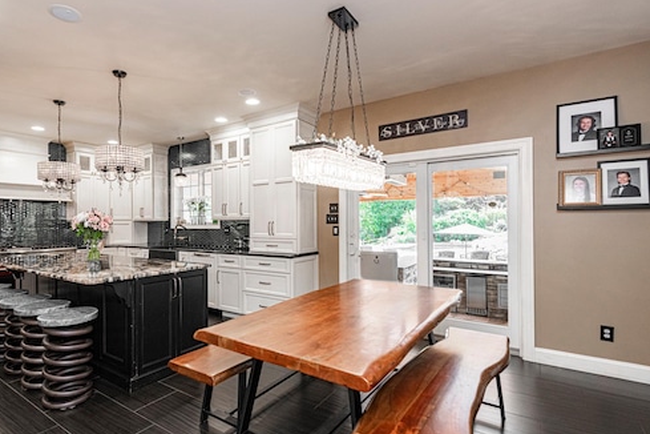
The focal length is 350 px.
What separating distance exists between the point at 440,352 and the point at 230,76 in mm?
3168

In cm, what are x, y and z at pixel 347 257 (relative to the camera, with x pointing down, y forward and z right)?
(54, 459, 26)

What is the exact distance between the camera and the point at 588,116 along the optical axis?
3455 mm

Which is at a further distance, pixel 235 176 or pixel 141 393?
pixel 235 176

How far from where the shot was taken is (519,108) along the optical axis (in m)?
3.75

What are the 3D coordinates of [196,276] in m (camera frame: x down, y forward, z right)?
(0.58, 3.26, -1.27)

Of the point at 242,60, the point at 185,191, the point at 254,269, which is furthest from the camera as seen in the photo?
the point at 185,191

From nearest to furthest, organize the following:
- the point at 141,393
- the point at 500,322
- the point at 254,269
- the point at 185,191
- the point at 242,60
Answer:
the point at 141,393 < the point at 242,60 < the point at 500,322 < the point at 254,269 < the point at 185,191

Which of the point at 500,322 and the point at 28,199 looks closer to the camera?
the point at 500,322

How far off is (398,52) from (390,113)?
1.17 metres

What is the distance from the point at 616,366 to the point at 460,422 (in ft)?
8.81

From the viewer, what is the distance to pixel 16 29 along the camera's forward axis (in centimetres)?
252

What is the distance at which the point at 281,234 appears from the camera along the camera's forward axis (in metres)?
4.62

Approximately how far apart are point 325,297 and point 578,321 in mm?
2489

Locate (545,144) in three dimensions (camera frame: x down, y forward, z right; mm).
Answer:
(-676, 3625, 2071)

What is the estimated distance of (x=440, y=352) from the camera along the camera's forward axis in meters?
2.32

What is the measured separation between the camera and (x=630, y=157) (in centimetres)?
330

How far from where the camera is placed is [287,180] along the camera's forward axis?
15.0 feet

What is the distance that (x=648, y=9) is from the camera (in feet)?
9.32

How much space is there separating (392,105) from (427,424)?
3.70m

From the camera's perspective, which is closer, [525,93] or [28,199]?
[525,93]

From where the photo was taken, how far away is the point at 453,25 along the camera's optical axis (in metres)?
2.92

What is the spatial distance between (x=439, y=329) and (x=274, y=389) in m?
2.17
